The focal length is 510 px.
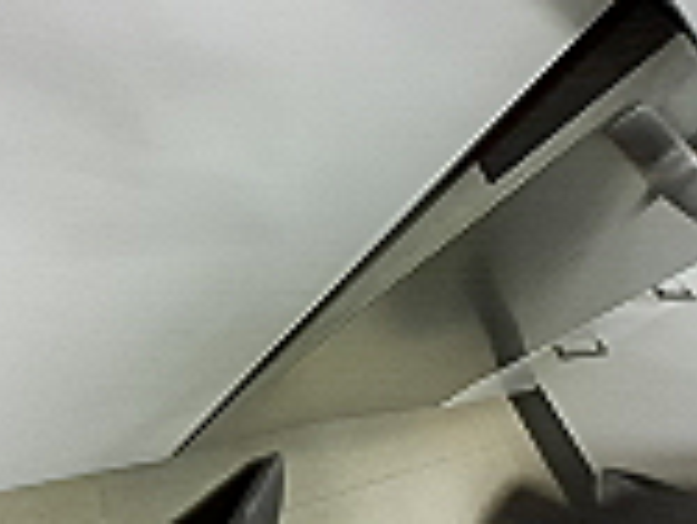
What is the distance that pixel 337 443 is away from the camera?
1032 millimetres

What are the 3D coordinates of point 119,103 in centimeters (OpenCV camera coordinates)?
(-11.0, -7.7, 24.6)

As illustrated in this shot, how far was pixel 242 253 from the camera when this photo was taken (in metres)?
0.381

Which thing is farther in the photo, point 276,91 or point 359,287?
point 359,287

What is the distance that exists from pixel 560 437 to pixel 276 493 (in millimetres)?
1513

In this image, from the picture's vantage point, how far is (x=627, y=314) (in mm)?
1085

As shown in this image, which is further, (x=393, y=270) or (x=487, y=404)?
(x=487, y=404)

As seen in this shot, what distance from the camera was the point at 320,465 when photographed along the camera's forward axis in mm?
980

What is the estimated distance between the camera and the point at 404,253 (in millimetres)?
446

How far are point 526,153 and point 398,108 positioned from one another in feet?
0.364

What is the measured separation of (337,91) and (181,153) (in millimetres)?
94

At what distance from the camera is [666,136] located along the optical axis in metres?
0.366

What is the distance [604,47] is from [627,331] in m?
1.124

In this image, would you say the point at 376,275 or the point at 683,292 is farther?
the point at 683,292

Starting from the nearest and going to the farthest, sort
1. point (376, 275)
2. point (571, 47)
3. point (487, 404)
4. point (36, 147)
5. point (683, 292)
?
point (36, 147), point (571, 47), point (376, 275), point (683, 292), point (487, 404)

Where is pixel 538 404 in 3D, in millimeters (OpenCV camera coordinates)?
(553, 415, 1467)

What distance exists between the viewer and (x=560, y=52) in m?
0.316

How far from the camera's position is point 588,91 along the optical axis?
0.326m

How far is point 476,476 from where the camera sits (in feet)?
3.965

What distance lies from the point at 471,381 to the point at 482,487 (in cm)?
32.8

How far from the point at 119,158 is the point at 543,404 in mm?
1443

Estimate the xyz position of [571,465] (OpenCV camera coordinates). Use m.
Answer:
(0.620, 0.567, 1.398)

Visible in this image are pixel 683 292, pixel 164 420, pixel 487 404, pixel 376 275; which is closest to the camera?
pixel 376 275
